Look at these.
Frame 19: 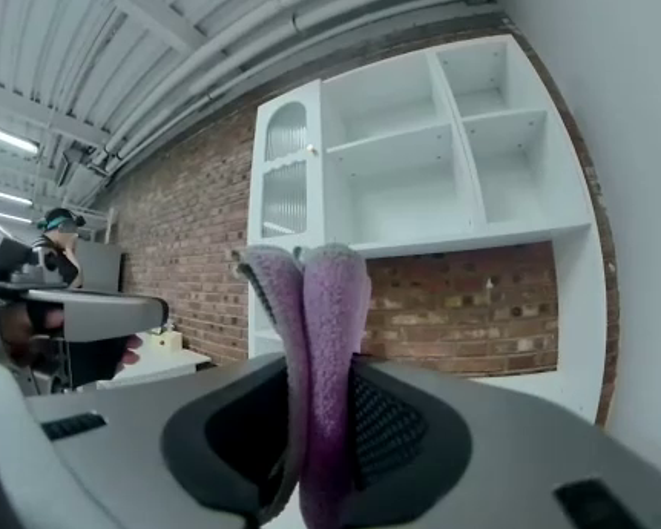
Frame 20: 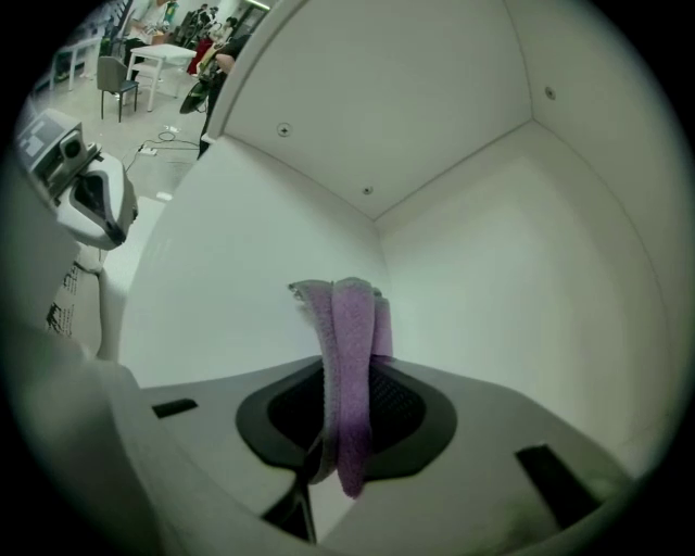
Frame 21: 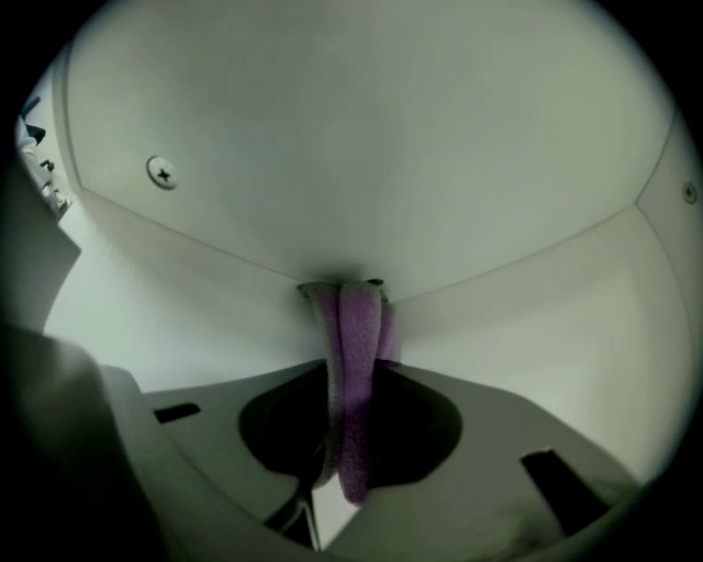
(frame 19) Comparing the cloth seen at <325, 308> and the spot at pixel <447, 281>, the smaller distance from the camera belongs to the cloth seen at <325, 308>.
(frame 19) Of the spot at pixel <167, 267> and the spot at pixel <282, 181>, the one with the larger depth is the spot at pixel <167, 267>.
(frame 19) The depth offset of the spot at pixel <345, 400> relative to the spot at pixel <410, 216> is -28.5 inches.
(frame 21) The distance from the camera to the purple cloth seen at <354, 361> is 3.4 inches.
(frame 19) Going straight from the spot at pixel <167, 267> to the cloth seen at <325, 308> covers 76.0 inches.
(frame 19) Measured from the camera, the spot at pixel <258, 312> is 30.5 inches away.
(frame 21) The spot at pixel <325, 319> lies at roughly 3.7 inches from the camera.
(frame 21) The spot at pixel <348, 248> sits 3.6 inches from the camera.
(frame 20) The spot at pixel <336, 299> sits 4.0 inches from the camera.
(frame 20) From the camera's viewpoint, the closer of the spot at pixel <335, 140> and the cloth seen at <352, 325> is the cloth seen at <352, 325>.
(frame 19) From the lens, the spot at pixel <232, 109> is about 56.7 inches away.
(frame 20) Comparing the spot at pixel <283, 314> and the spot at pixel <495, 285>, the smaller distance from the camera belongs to the spot at pixel <283, 314>.
